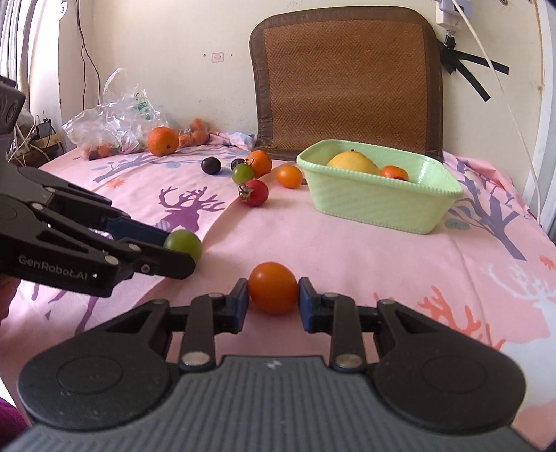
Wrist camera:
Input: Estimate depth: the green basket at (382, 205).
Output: Its depth is about 8.9 in.
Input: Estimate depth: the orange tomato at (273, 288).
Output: Its depth is about 5.2 in.
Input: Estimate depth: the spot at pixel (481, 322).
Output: Its depth is about 5.0 in.
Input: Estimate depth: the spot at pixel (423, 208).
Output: Its depth is about 8.2 in.
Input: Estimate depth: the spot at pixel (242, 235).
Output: Its depth is about 9.0 in.
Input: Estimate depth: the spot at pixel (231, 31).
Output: Its depth is about 18.7 in.
